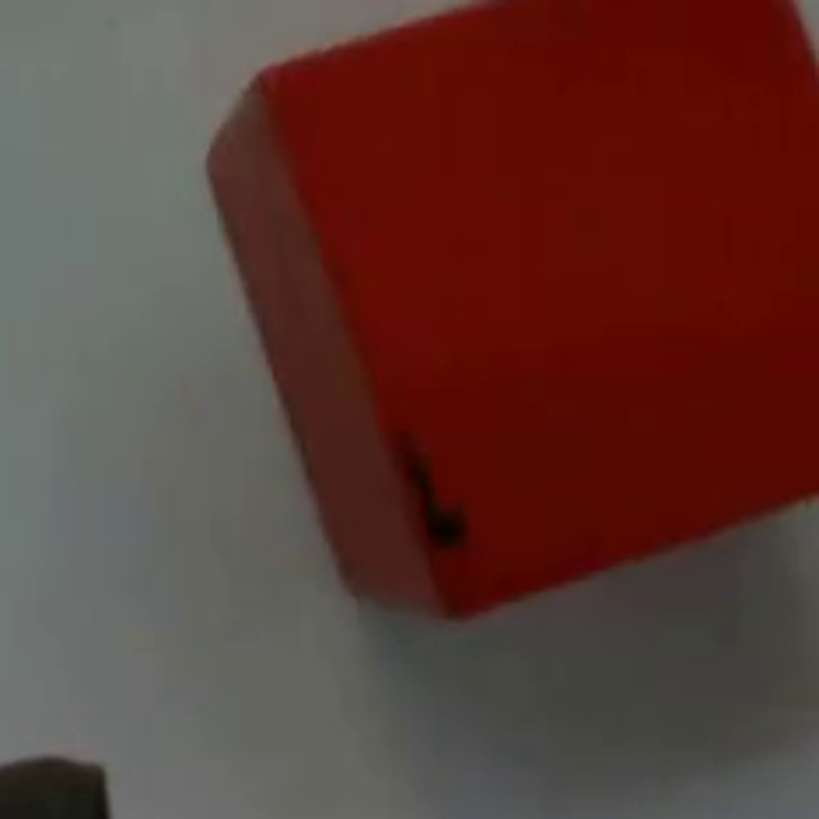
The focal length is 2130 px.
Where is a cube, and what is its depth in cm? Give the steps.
Location: (586, 274)
Opposite edges: (479, 1), (666, 551)
Size in the image = √((666 − 479)² + (551 − 1)²) = 581 px
True size ≈ 5.0 cm
Distance = focal length × true size ÷ size in the image = 2130 × 5.0 ÷ 581 = 18.3 cm
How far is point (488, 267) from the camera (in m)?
0.184
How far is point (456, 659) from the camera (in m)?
0.232
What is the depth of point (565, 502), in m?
0.183
